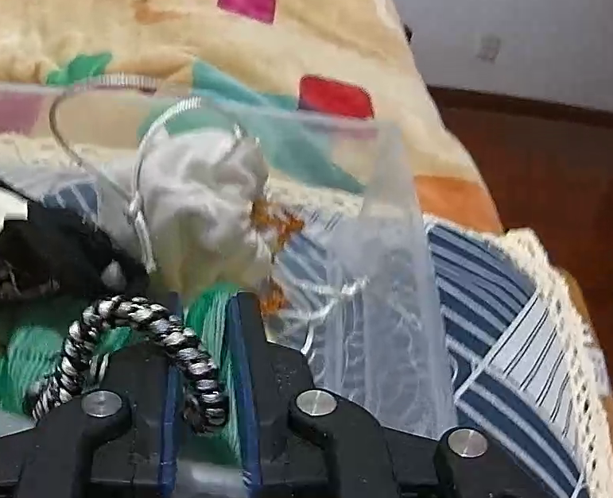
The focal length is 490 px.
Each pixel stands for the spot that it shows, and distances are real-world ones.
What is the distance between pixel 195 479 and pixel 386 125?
0.522 ft

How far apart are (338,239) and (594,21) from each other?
1896mm

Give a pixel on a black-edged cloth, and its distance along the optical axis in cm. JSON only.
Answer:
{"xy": [22, 252], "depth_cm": 12.8}

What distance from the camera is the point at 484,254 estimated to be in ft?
0.846

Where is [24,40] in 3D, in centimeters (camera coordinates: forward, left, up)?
(53.0, 36.6, 27.5)

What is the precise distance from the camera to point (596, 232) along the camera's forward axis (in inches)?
52.96

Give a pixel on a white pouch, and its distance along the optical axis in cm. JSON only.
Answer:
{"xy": [205, 205], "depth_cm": 15.8}

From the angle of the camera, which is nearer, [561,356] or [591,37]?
[561,356]

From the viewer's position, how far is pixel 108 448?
70 millimetres

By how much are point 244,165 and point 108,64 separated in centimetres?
42.3

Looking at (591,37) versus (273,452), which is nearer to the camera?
(273,452)

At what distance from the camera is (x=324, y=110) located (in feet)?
1.644

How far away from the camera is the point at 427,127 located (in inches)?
20.02

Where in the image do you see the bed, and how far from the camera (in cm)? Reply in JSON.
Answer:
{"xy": [517, 300], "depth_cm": 23.1}

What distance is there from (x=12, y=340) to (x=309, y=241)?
0.510 feet

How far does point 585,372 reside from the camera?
8.71 inches

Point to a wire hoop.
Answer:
(86, 94)

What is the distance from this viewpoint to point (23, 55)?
51.3cm

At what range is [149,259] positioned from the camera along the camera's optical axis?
0.512 feet

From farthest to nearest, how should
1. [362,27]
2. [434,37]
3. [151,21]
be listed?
[434,37] → [362,27] → [151,21]

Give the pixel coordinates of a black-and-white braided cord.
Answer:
[165,326]

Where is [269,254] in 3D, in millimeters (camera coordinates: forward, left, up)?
(182, 13, -2)

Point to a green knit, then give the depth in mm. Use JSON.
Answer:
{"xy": [22, 356], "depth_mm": 132}
